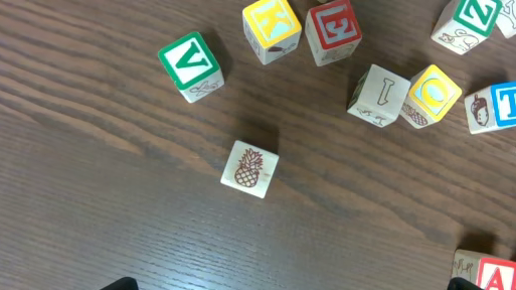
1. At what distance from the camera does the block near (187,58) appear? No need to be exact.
It's roughly 21 cm from the lens.
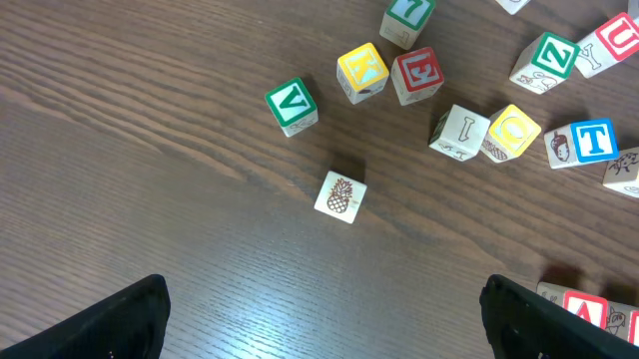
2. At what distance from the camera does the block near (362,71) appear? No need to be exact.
It's roughly 24 cm from the lens.
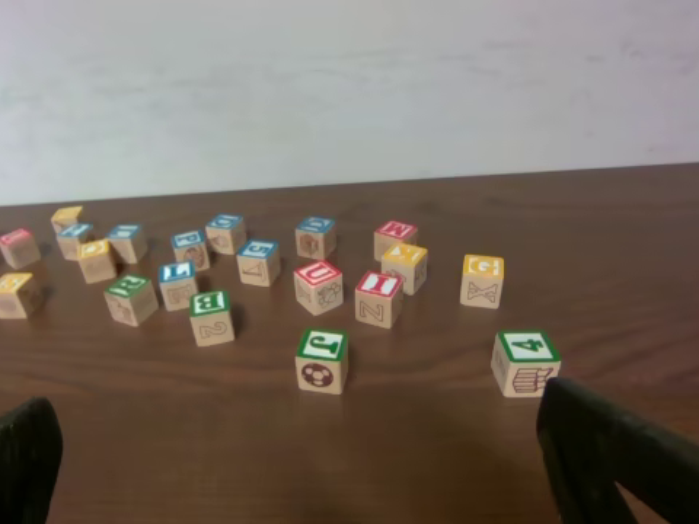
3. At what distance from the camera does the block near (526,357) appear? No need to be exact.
It's roughly 29 cm from the lens.
